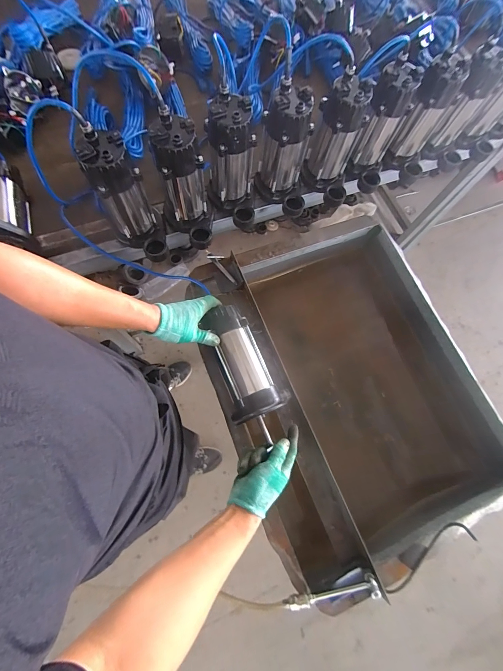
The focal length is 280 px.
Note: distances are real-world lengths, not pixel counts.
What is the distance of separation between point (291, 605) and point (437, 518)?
349 mm

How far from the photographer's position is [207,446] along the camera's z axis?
129.2 centimetres

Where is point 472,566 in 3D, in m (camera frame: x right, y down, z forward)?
(0.957, 0.998, 1.216)

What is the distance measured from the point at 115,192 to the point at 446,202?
1.311 m

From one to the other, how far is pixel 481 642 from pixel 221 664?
1.017 metres

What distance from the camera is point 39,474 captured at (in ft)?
0.672

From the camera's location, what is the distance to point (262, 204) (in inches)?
30.09

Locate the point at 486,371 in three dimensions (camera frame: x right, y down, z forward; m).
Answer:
(1.239, 0.190, 1.483)

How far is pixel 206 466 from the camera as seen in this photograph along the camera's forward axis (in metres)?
1.239

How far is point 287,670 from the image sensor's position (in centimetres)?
110.0

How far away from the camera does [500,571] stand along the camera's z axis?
120.2 cm

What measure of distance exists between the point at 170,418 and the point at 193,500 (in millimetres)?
952

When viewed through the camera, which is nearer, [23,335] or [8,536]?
[8,536]

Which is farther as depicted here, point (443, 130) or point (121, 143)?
point (443, 130)

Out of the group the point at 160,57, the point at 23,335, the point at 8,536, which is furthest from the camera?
the point at 160,57

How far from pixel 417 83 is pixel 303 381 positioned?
74.9cm

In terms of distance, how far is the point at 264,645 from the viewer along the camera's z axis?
43.56 inches

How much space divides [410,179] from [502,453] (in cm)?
74.1

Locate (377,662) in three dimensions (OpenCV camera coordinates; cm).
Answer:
(49.4, 128.2, 110.2)

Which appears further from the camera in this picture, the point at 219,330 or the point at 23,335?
the point at 219,330

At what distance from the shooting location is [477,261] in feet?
5.355

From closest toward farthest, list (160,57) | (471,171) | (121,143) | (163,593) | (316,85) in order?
(163,593) → (121,143) → (160,57) → (316,85) → (471,171)

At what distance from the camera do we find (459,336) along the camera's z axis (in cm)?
145.3
